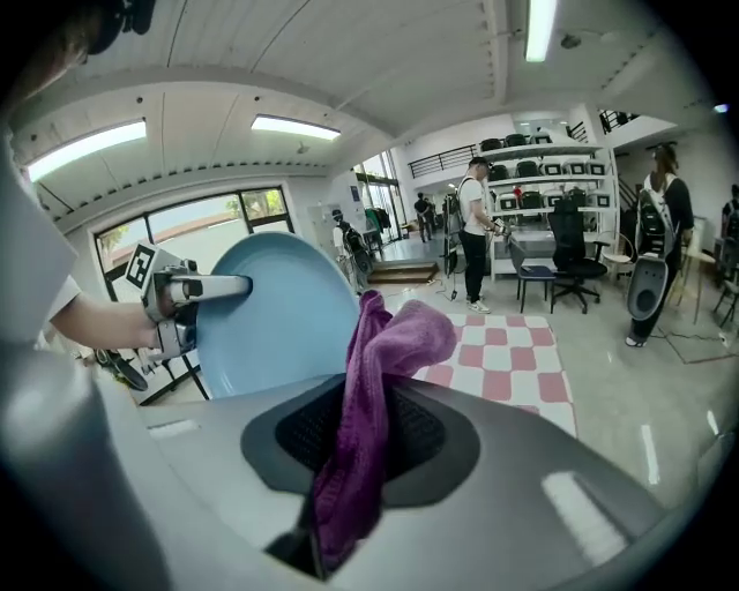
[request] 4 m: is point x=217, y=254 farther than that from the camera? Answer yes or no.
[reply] no
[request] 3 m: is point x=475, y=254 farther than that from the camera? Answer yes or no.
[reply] no
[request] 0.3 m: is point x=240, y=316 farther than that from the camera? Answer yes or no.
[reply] no
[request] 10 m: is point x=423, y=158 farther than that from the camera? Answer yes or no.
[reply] no
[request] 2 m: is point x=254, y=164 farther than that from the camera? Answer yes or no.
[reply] yes
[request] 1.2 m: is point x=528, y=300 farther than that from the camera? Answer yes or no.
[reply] yes
